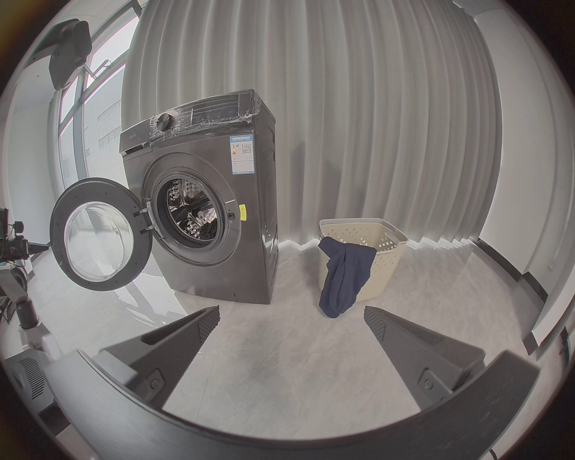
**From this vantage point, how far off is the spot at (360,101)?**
Roughly 730 millimetres.

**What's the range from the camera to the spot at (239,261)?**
577 millimetres.

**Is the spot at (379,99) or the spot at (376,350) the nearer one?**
Looks like the spot at (376,350).

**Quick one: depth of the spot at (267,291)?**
I'd say 650 millimetres.

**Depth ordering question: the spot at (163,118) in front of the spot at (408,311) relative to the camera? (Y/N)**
Y

